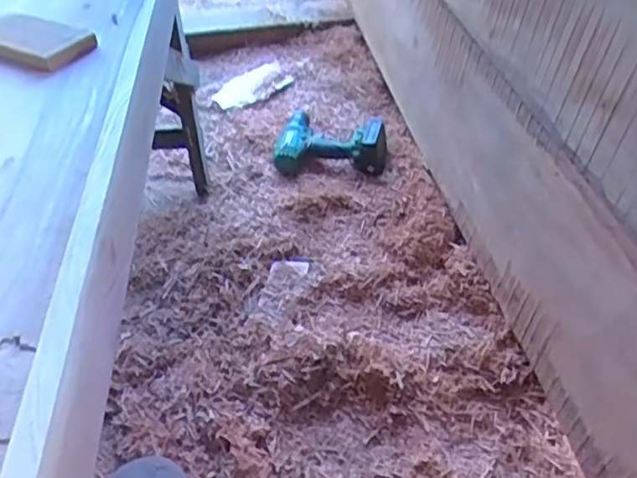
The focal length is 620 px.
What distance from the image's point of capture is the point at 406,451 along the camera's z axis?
757 mm

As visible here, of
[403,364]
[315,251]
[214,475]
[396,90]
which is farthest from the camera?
[396,90]

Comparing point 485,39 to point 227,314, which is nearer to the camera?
point 485,39

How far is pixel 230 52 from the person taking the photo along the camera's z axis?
1.538 m

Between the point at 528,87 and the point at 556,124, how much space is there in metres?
0.053

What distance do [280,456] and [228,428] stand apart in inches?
2.85

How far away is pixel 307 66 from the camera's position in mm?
1422

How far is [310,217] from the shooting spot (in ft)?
3.495

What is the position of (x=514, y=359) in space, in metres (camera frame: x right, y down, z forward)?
(0.251, 0.154, 0.795)

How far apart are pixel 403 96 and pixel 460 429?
0.622 m

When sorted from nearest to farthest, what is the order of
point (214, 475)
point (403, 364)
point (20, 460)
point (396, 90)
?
point (20, 460), point (214, 475), point (403, 364), point (396, 90)

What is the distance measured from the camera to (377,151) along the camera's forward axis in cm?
111.4

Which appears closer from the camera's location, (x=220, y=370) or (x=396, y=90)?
(x=220, y=370)

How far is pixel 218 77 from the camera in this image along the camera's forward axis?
147.3 centimetres

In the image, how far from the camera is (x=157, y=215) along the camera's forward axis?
3.724 ft

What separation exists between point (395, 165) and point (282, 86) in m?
0.415

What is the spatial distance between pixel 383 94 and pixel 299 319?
0.567 metres

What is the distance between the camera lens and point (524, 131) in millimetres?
744

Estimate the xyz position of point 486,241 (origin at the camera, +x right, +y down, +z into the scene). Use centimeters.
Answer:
(23.6, 0.3, 87.2)

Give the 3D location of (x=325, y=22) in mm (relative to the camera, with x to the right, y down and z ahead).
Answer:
(17, -529, 1517)

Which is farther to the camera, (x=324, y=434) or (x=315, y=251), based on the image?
(x=315, y=251)

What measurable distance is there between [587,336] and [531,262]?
0.126 meters

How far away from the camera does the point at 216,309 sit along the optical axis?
91.8 cm
